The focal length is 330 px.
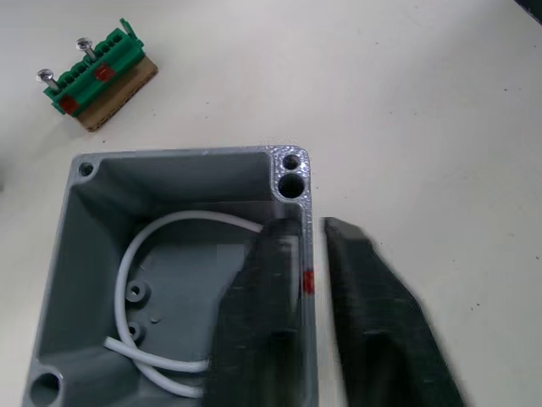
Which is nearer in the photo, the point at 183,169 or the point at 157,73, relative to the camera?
the point at 183,169

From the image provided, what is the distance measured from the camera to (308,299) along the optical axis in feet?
0.261

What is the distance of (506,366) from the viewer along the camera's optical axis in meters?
0.109

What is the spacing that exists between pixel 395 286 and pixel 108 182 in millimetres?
93

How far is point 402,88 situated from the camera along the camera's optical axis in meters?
0.153

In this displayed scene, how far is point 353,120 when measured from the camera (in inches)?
5.84

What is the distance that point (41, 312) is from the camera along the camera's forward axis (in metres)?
0.092

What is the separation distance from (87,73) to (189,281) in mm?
104

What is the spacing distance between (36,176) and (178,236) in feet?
0.261

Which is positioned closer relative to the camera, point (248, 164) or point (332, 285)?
point (332, 285)

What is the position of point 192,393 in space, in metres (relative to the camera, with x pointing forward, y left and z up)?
(0.107, 0.025, -0.062)

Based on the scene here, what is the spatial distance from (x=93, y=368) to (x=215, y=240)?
0.057 meters

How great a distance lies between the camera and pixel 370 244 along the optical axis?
0.270ft

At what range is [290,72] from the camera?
162 mm

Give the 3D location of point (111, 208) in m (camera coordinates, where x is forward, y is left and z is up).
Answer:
(0.118, 0.057, -0.002)

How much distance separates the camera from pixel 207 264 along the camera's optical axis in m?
0.127

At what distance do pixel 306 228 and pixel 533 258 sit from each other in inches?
3.69

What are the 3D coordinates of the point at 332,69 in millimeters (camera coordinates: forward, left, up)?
(160, -30, 63)

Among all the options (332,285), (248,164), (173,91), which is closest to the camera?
(332,285)

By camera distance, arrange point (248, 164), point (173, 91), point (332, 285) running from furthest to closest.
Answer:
1. point (173, 91)
2. point (248, 164)
3. point (332, 285)

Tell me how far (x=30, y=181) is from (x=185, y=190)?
0.278 ft

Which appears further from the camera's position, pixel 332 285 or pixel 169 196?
pixel 169 196

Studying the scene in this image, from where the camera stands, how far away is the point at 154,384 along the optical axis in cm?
11.3
